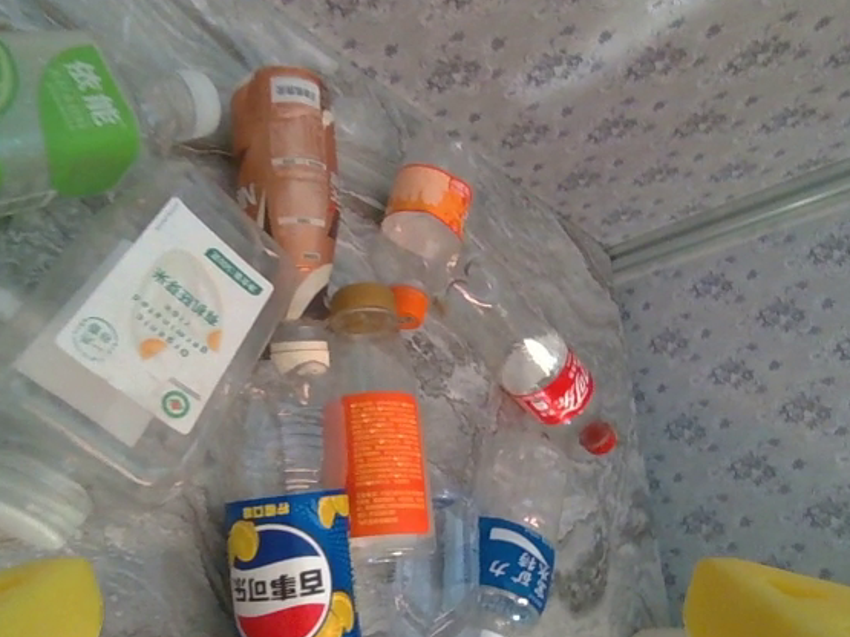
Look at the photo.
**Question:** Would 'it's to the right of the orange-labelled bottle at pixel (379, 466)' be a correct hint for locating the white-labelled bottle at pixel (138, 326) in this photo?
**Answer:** no

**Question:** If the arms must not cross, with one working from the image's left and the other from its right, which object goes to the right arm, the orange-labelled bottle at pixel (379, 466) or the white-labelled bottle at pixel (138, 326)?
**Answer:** the orange-labelled bottle

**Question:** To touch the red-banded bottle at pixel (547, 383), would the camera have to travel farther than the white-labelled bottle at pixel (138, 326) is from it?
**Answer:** yes

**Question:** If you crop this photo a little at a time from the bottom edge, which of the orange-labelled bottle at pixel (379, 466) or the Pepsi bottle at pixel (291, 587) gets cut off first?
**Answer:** the Pepsi bottle

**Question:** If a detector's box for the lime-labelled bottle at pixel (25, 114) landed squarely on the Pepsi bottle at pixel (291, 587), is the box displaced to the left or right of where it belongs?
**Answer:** right

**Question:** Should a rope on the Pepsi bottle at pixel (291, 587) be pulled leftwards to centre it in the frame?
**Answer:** no

